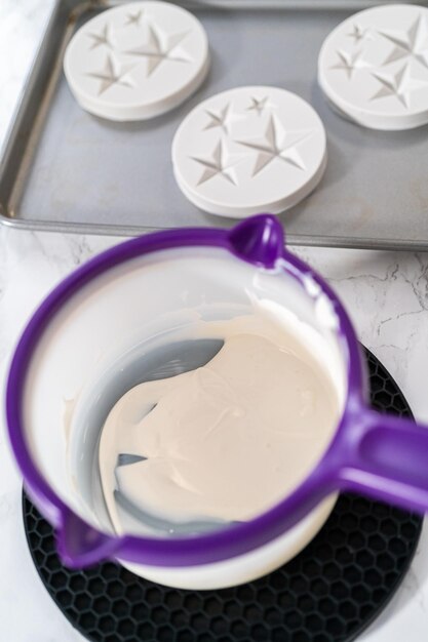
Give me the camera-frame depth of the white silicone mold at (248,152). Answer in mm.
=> 668
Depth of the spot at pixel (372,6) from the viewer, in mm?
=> 739
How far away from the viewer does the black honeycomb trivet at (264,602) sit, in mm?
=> 526
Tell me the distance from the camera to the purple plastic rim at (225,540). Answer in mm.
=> 438
